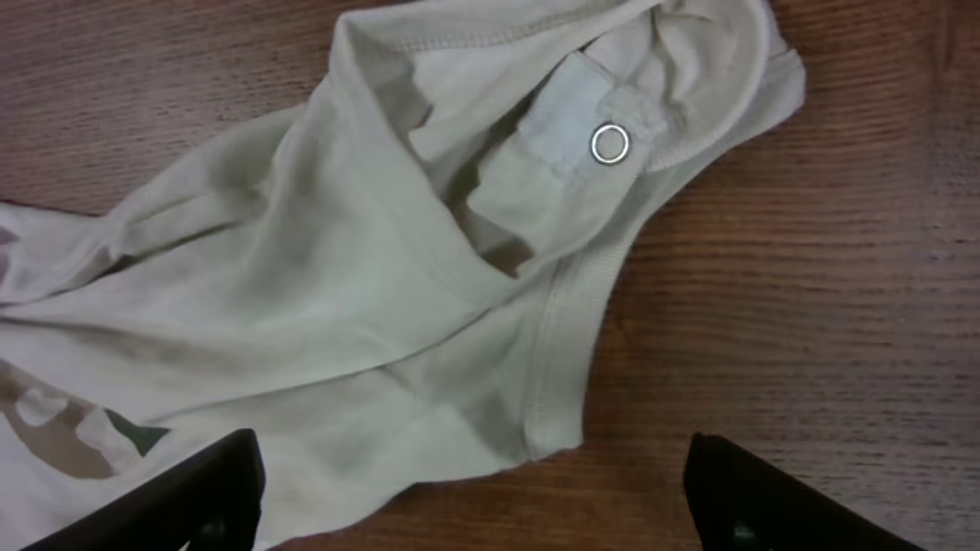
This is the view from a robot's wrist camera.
Q: In the wrist camera image, what side-to-side and up-down translation aligns the tool tip with the garment near (334,293)? Reply in plain English.
A: You'd go 4.6 centimetres to the left and 0.4 centimetres up.
Q: Estimate depth: the garment near (334,293). Reply in plain English.
A: About 15.0 centimetres from the camera.
